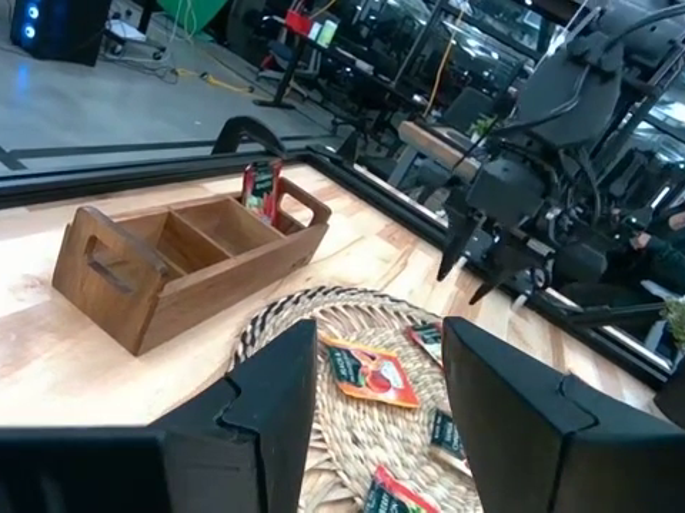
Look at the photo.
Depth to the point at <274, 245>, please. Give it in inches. 15.4in.
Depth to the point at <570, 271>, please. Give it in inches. 15.4in.
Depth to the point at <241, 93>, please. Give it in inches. 186.3in.
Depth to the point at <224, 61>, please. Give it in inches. 209.6in.
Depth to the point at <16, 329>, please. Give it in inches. 10.2in.
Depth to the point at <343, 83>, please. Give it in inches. 180.7in.
